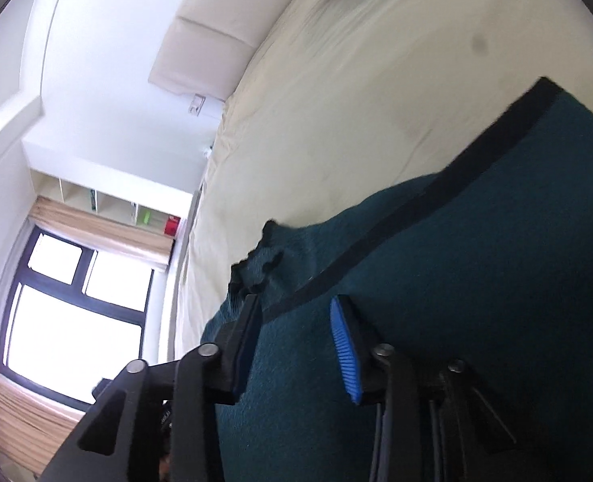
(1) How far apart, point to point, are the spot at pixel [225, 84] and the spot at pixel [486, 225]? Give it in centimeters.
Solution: 175.2
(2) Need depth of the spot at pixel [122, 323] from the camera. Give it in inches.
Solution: 77.0
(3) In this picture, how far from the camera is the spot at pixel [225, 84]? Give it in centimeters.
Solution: 138.6
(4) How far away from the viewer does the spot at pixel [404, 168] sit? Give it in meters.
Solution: 0.132
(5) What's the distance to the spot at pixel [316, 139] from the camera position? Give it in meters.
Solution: 0.232
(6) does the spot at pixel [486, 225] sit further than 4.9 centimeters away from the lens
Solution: yes
